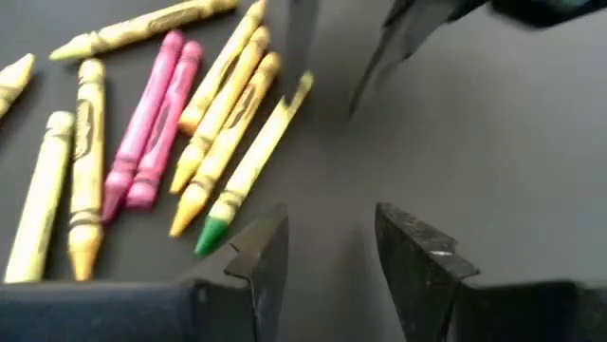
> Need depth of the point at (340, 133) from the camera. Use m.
0.140
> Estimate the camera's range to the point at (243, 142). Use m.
0.132
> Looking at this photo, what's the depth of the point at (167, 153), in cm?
12.1
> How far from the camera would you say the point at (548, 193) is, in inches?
5.5
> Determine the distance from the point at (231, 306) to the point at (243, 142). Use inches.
3.5
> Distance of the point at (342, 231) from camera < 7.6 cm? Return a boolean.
false
